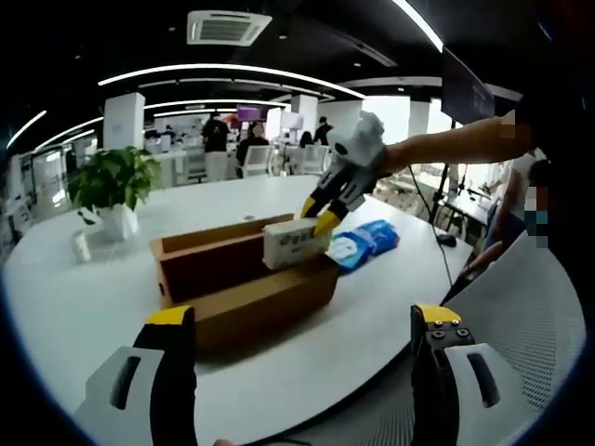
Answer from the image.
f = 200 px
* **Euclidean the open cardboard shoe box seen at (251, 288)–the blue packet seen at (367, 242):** 0.32 m
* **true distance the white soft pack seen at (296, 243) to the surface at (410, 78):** 4.73 m
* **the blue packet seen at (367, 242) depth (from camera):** 0.51 m
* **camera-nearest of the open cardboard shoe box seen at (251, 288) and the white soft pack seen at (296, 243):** the white soft pack
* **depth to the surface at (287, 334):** 0.29 m
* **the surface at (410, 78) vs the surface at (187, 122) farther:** the surface at (187, 122)
